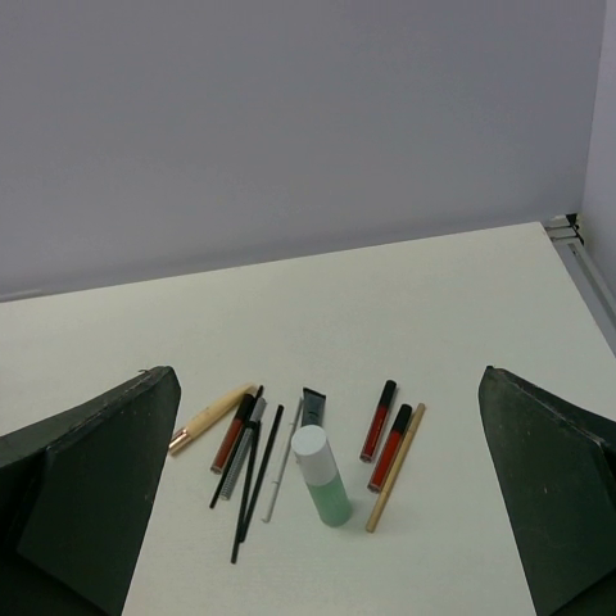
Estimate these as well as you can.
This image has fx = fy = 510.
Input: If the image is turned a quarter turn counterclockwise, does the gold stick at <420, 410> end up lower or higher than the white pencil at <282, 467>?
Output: Higher
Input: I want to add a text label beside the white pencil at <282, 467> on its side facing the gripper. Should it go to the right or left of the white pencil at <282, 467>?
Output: Right
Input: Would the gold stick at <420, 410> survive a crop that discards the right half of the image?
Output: No
